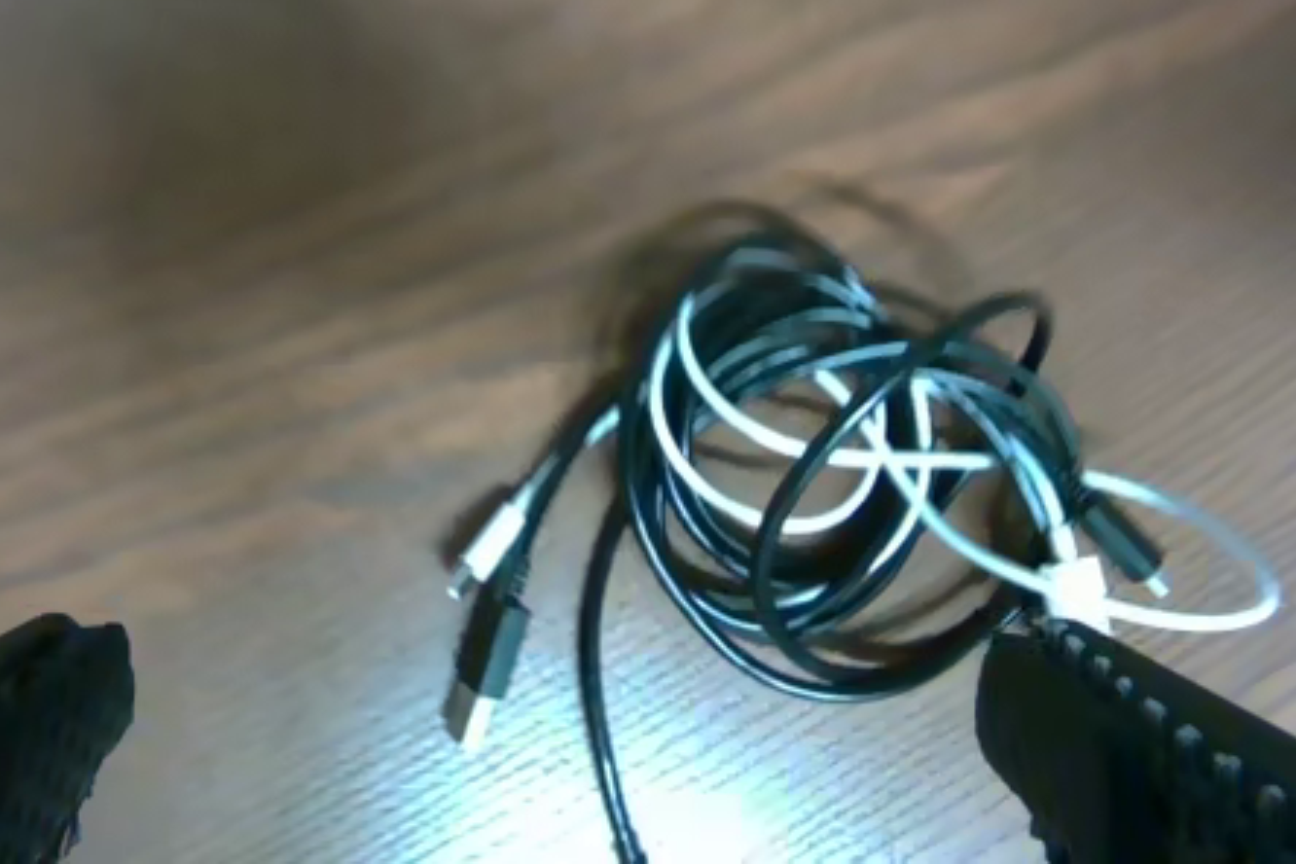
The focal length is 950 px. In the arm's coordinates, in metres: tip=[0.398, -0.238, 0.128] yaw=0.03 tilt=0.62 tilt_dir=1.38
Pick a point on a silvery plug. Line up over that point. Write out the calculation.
Silvery plug: pixel (491, 661)
Spot straight below the gripper: (473, 568)
Error right in the image: about 0.004 m
Error up in the image: about -0.020 m
Image right, in the arm's axes = (cos(yaw), sin(yaw)) = (cos(0.03), sin(0.03)) = (1.000, 0.030)
Image up, in the arm's axes = (-sin(yaw), cos(yaw)) = (-0.030, 1.000)
Move = error right * image right + error up * image up = 0.004 * (1.000, 0.030) + (-0.020) * (-0.030, 1.000) = (0.005, -0.020) m
Goal = tip + move = (0.398, -0.238) + (0.005, -0.020) = (0.403, -0.258) m
Distance to move = sqrt(0.005^2 + (-0.020)^2) = 0.021 m
Lined up to begin with (within 0.02 m)? 0.021 >= 0.02, so no
